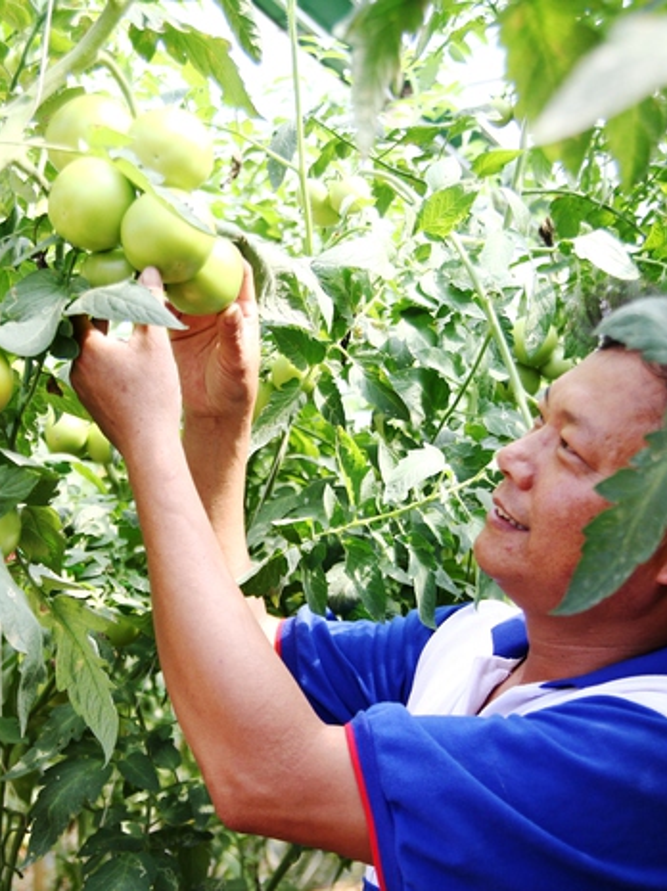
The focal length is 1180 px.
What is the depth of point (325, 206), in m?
1.681
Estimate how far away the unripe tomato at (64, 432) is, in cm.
167.0
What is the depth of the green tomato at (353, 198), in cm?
159.1
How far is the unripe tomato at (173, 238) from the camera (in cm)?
90.0
